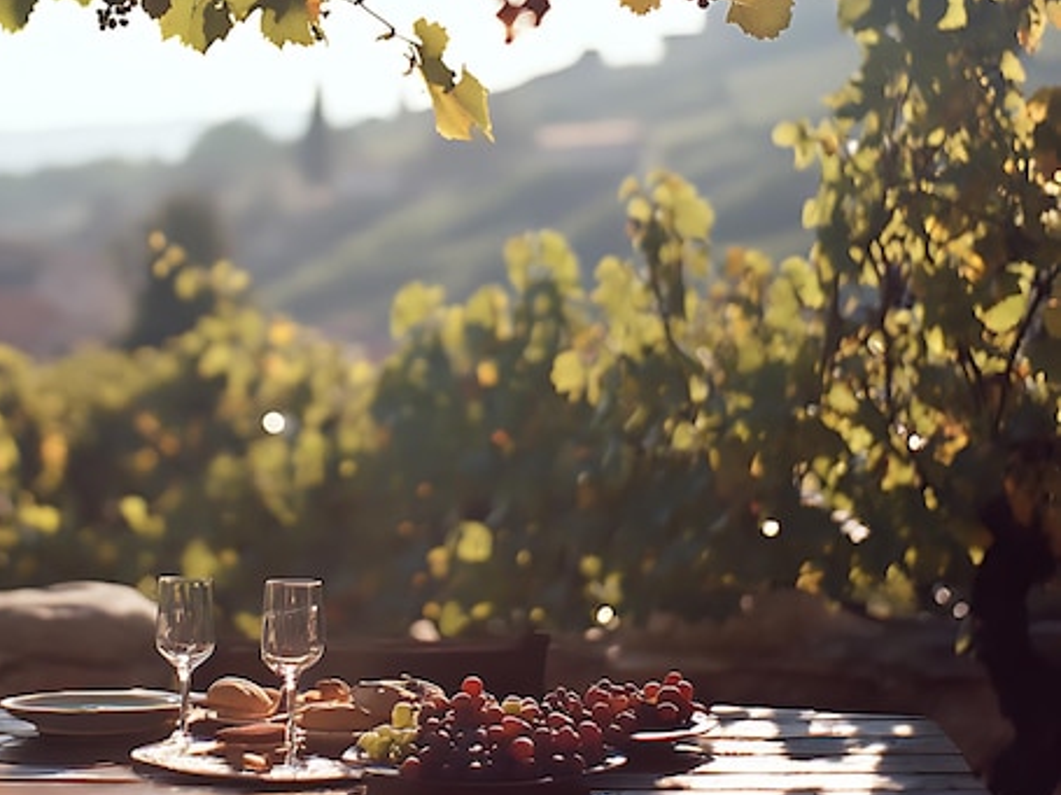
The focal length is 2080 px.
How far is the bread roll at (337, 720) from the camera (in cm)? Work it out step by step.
Edge pixels: (298, 721), (375, 721)
Real size: about 10.1 cm
Apparent size = 375 - 298 = 77 px
Distance = focal length * real size / apparent size = 2080 * 10.1 / 77 = 272.8 cm
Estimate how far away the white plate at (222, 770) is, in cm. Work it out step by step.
Edge pixels: (132, 750), (352, 780)
Real size: about 27.3 cm
Apparent size = sqrt((352 - 132)^2 + (780 - 750)^2) = 222 px
Distance = focal length * real size / apparent size = 2080 * 27.3 / 222 = 255.8 cm
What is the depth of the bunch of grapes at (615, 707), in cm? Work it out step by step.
Edge pixels: (542, 703), (694, 686)
Real size: about 20.1 cm
Apparent size = sqrt((694 - 542)^2 + (703 - 686)^2) = 153 px
Distance = focal length * real size / apparent size = 2080 * 20.1 / 153 = 273.3 cm
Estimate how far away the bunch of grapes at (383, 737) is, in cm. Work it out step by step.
Edge pixels: (358, 760), (419, 706)
Real size: about 10.0 cm
Apparent size = sqrt((419 - 358)^2 + (760 - 706)^2) = 81 px
Distance = focal length * real size / apparent size = 2080 * 10.0 / 81 = 256.8 cm
